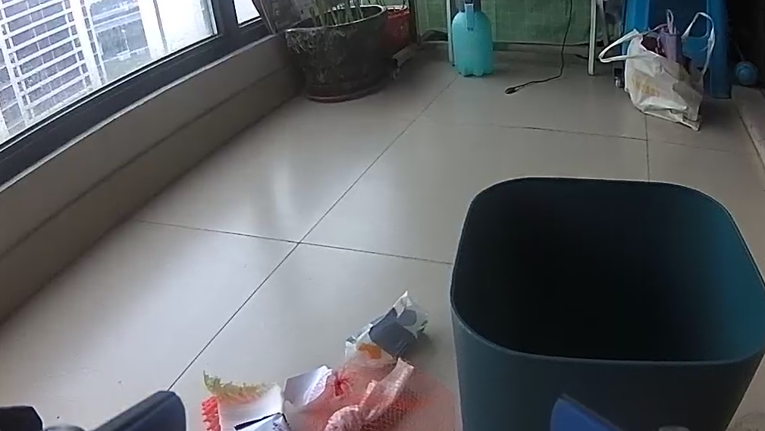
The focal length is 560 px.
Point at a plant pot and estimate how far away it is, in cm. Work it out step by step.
Location: (343, 61)
Edge pixels: (299, 66), (383, 46)
Span in pixels = sqrt((383 - 299)**2 + (66 - 46)**2) = 86 px
Real span ~ 26.5 cm
Distance = focal length * real span / span in pixels = 560 * 26.5 / 86 = 172.6 cm
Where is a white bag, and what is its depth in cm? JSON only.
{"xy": [659, 89], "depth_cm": 125.0}
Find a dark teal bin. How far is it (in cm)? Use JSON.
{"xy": [621, 297], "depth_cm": 47.5}
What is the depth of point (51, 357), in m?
0.818
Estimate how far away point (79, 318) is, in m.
0.895
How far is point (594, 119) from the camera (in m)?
1.329
